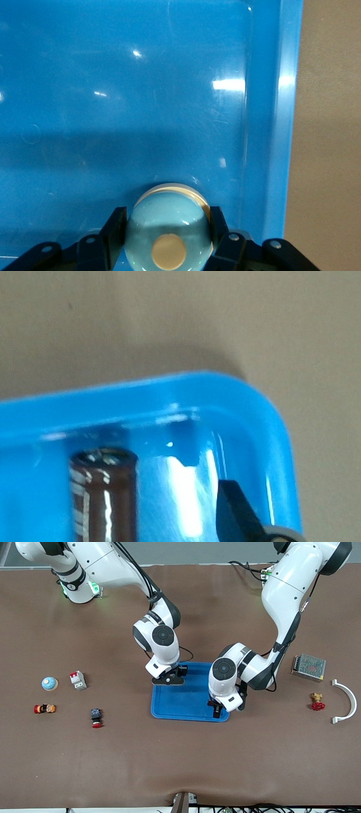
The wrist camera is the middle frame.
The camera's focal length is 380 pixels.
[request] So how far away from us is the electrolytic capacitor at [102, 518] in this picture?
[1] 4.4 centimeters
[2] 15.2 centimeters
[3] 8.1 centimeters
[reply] 2
